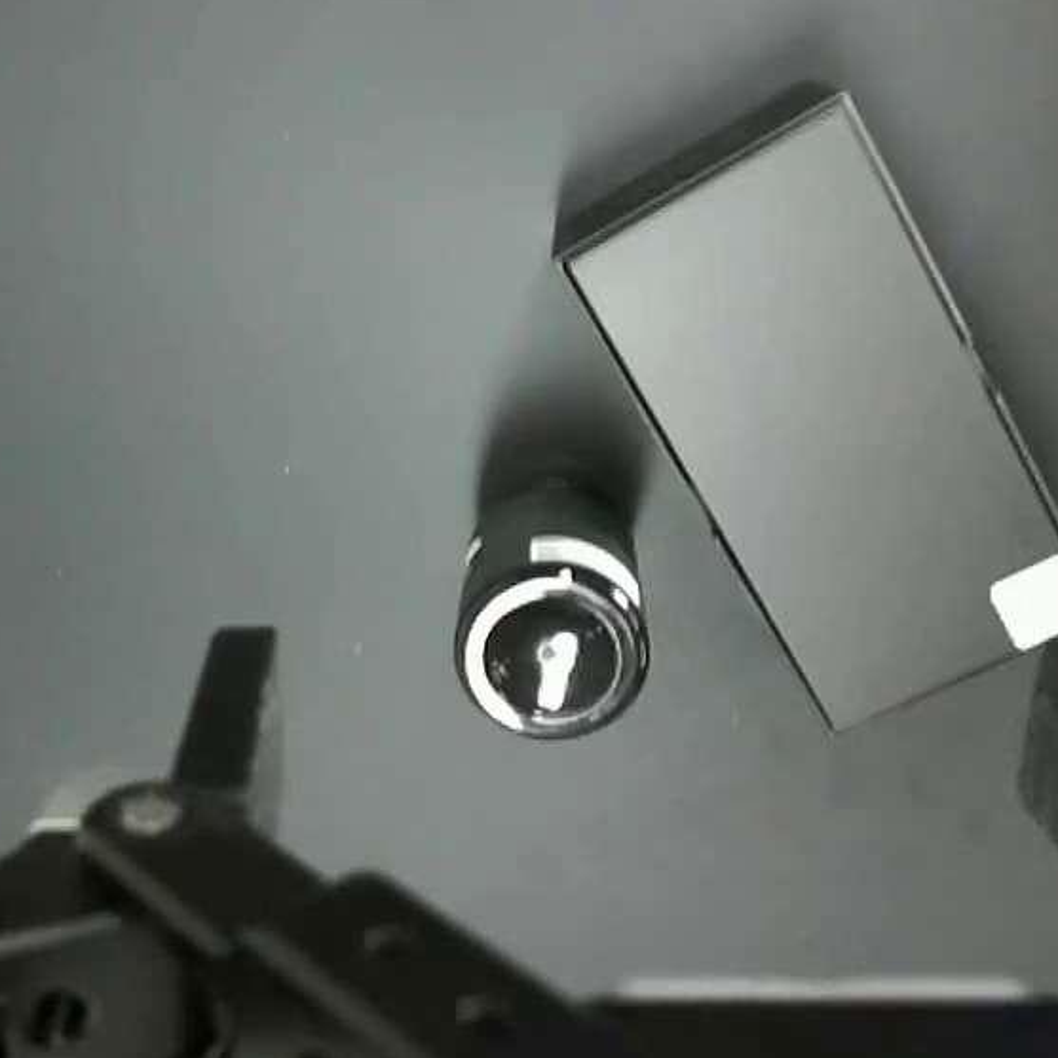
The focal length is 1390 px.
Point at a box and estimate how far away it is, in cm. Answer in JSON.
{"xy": [825, 405], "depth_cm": 45.5}
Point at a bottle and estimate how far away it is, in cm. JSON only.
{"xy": [551, 642], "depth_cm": 44.8}
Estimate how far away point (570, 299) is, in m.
0.53
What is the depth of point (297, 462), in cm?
56.3
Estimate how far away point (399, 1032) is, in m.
0.08
